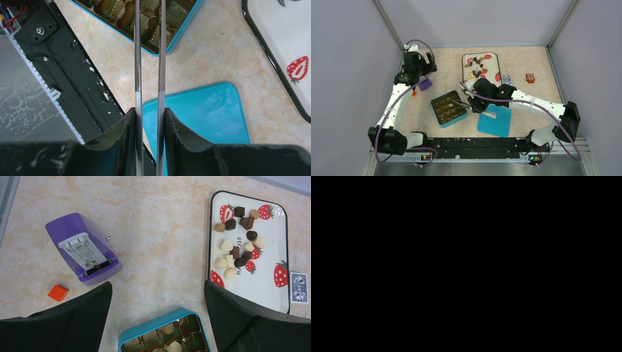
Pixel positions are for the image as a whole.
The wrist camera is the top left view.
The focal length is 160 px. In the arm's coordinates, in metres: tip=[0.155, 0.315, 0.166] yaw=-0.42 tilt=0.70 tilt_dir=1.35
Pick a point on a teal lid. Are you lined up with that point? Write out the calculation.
Teal lid: at (205, 110)
Spot straight below the gripper: (166, 85)
Offset right in the image ≈ 0.074 m
Offset up in the image ≈ -0.043 m
Image right, in the arm's axes = (cos(yaw), sin(yaw)) = (cos(-0.42), sin(-0.42)) = (0.913, -0.408)
Image up, in the arm's axes = (-sin(yaw), cos(yaw)) = (0.408, 0.913)
Move = offset right · image right + offset up · image up = 0.074 · (0.913, -0.408) + (-0.043) · (0.408, 0.913) = (0.050, -0.069) m
New position = tip + move = (0.155, 0.315) + (0.050, -0.069) = (0.205, 0.246) m
Distance to move = √(0.050² + (-0.069)²) = 0.085 m
Lined up (within 0.02 m)? 0.085 ≥ 0.02, so no
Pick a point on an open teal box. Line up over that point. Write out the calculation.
Open teal box: at (181, 28)
Spot straight below the gripper: (166, 85)
Offset right in the image ≈ 0.025 m
Offset up in the image ≈ 0.090 m
Image right, in the arm's axes = (cos(yaw), sin(yaw)) = (cos(-0.42), sin(-0.42)) = (0.913, -0.408)
Image up, in the arm's axes = (-sin(yaw), cos(yaw)) = (0.408, 0.913)
Move = offset right · image right + offset up · image up = 0.025 · (0.913, -0.408) + 0.090 · (0.408, 0.913) = (0.060, 0.072) m
New position = tip + move = (0.155, 0.315) + (0.060, 0.072) = (0.215, 0.387) m
Distance to move = √(0.060² + 0.072²) = 0.094 m
Already lined up (within 0.02 m)? 0.094 ≥ 0.02, so no
